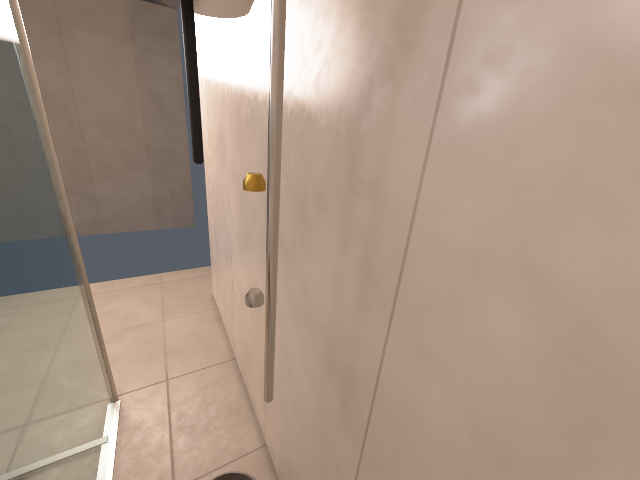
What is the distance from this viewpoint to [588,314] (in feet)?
0.785

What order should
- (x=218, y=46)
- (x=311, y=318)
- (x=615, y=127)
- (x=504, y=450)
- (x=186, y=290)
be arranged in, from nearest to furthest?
(x=615, y=127) → (x=504, y=450) → (x=311, y=318) → (x=218, y=46) → (x=186, y=290)

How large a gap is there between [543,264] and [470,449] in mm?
268

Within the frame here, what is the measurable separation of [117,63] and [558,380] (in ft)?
13.893

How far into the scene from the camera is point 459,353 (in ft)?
1.162

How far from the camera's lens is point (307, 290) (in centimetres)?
73.3

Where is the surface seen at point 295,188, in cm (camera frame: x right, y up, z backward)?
(-6.6, 13.8, -72.7)

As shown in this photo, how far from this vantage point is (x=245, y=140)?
3.524 feet

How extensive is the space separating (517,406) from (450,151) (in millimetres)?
300

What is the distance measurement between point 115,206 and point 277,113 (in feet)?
13.043

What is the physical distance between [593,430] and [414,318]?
0.672 feet

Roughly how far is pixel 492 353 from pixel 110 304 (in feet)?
8.882

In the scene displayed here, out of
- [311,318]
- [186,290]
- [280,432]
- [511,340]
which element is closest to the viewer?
[511,340]

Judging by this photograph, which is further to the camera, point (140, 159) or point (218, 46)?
point (140, 159)

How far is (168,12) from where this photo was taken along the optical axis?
305.9 cm

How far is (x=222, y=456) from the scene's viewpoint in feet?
4.139

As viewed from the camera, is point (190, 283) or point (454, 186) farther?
point (190, 283)

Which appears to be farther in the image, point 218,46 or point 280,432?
point 218,46

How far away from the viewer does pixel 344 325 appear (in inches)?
23.23

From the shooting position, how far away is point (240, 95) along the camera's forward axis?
3.496 ft

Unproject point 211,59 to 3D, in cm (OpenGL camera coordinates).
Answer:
(-57.8, 96.1, -144.7)

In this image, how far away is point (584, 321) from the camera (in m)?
0.242

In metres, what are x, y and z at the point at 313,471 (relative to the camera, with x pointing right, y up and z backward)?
(-0.020, -0.714, -0.839)
